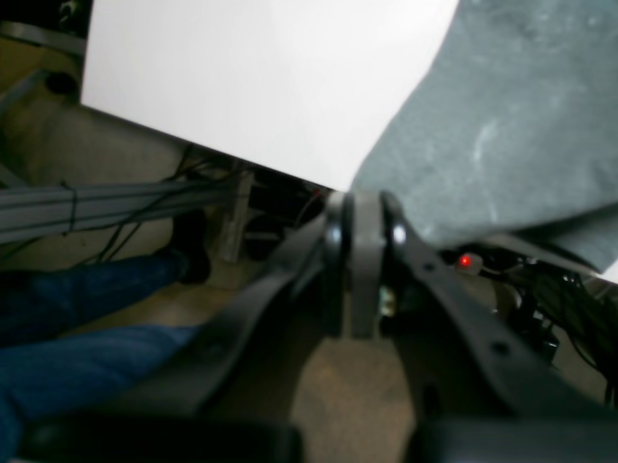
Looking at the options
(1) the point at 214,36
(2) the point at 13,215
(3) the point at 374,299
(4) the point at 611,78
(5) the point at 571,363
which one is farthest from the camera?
(5) the point at 571,363

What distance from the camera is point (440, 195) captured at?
0.536 ft

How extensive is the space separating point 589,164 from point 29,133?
1.624 meters

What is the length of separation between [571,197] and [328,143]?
0.126 metres

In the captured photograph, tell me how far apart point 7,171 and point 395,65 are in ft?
5.184

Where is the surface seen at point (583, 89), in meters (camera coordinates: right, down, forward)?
(0.131, -0.068, 0.151)

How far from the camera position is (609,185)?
14.0 centimetres

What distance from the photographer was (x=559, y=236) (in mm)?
162

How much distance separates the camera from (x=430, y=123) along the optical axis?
17.2 cm

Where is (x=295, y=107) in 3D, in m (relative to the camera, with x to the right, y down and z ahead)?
(-0.007, -0.071, 0.202)

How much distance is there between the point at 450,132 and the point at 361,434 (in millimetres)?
1097

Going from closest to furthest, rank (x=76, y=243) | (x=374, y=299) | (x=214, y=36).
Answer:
(x=374, y=299), (x=214, y=36), (x=76, y=243)

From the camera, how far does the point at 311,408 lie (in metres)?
1.079

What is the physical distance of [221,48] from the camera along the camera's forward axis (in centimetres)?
21.2

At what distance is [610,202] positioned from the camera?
14.3cm

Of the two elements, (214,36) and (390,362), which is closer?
(214,36)

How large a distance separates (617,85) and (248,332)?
194 millimetres

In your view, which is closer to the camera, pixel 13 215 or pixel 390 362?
pixel 13 215

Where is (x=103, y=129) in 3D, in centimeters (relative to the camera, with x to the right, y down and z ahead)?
(-65.1, -32.7, 121.8)

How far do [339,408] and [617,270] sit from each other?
1.034 m

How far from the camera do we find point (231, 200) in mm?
1026

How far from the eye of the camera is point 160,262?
1000 millimetres

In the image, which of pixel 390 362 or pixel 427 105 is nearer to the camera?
pixel 427 105
